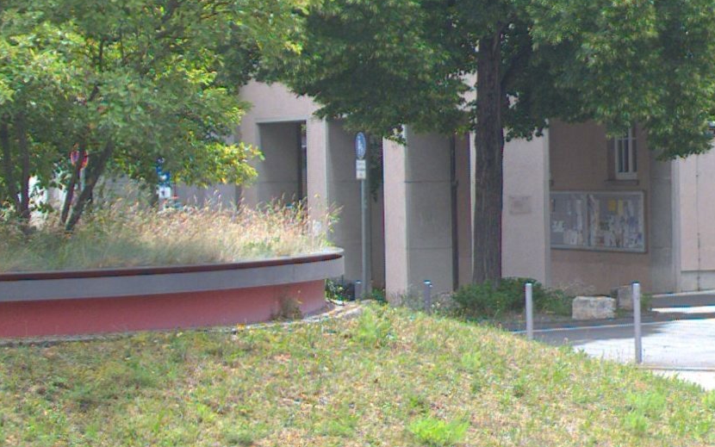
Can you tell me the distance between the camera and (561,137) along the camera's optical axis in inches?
2070

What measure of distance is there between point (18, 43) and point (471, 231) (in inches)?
1500

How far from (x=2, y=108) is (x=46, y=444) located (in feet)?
7.53

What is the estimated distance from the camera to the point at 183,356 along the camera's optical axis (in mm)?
18144

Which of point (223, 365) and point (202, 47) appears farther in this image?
point (202, 47)

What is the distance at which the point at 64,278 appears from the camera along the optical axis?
722 inches

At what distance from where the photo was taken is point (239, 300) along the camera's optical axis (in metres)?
19.2

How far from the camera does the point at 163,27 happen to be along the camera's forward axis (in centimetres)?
1937

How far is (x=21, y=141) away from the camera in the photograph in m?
19.5

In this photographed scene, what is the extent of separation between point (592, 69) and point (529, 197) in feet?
32.8

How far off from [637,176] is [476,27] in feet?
44.8

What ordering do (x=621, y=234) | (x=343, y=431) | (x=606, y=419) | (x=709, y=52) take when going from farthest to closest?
1. (x=621, y=234)
2. (x=709, y=52)
3. (x=606, y=419)
4. (x=343, y=431)

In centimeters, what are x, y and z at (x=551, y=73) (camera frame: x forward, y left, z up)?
(4531, -298, 229)

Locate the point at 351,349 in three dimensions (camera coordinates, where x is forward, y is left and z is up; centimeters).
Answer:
(1917, 4, -81)

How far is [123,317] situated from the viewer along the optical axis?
1854cm

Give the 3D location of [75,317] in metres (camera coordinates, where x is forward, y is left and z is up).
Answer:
(18.35, 1.74, -0.58)

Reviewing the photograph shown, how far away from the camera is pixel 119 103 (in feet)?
61.2

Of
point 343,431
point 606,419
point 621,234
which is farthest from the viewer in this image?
point 621,234

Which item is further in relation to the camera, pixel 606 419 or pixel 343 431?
pixel 606 419

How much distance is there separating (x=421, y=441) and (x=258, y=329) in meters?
2.25

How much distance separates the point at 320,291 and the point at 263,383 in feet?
7.47

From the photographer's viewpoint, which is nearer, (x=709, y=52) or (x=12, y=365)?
(x=12, y=365)

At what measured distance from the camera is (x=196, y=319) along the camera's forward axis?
62.0 feet
